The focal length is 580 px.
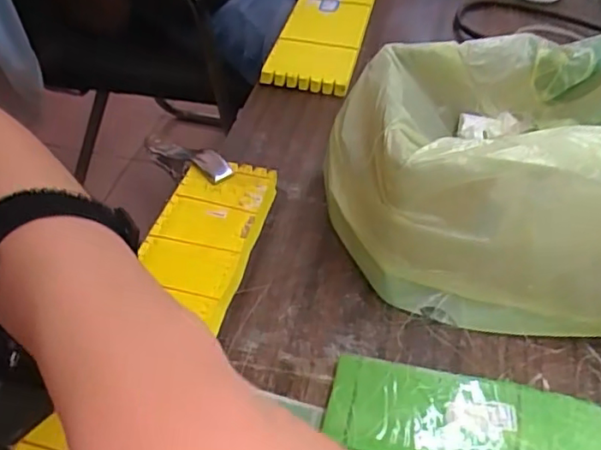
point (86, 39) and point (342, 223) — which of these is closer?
point (342, 223)

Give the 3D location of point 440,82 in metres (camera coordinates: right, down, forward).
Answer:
(0.096, -0.098, 0.407)

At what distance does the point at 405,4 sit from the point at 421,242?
441 millimetres

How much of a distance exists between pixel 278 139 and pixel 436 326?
0.216 m

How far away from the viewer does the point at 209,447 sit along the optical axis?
0.573 feet

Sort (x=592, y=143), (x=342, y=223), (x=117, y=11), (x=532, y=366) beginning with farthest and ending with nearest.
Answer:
(x=117, y=11) → (x=342, y=223) → (x=532, y=366) → (x=592, y=143)

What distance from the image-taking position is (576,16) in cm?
69.1

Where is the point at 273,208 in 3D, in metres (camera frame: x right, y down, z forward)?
(-0.020, -0.013, 0.439)

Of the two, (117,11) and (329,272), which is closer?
(329,272)

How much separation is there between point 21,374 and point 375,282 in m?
0.211

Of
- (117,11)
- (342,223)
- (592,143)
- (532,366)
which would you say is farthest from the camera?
(117,11)

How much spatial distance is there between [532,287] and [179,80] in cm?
78.6

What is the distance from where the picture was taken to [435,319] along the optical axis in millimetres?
369

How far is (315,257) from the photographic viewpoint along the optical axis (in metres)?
0.408

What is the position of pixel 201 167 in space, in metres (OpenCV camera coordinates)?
(-0.073, -0.043, 0.432)

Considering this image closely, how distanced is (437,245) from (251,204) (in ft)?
0.444

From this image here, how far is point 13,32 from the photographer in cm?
92.3

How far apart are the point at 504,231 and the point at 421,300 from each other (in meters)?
0.073

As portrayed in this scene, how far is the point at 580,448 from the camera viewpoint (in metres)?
0.300

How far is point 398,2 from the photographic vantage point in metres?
0.692

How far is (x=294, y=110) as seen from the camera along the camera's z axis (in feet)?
1.744

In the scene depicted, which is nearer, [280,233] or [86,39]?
[280,233]

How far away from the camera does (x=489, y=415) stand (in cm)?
31.0
